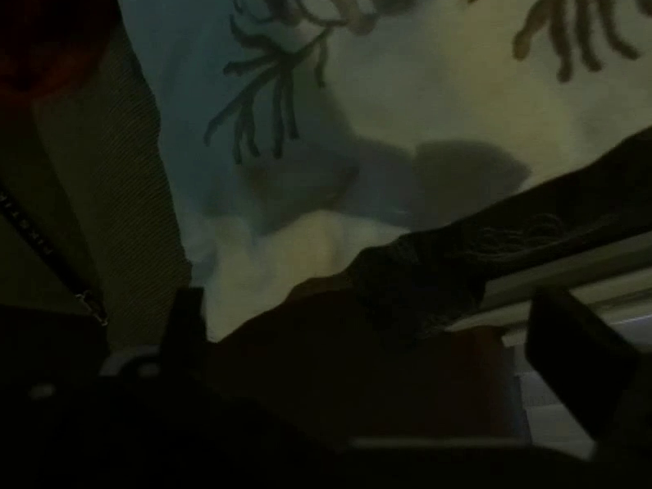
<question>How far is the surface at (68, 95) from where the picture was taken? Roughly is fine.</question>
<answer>0.87 m</answer>
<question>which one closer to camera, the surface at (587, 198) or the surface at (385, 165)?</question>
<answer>The surface at (385, 165)</answer>
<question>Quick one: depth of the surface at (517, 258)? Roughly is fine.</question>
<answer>0.37 m</answer>
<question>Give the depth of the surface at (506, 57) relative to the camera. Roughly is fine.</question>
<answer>0.18 m</answer>
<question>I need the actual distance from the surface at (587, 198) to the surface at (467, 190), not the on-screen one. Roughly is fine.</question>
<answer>0.13 m</answer>
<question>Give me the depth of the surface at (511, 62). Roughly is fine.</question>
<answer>0.18 m</answer>
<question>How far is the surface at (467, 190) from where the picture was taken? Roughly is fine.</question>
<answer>0.21 m</answer>
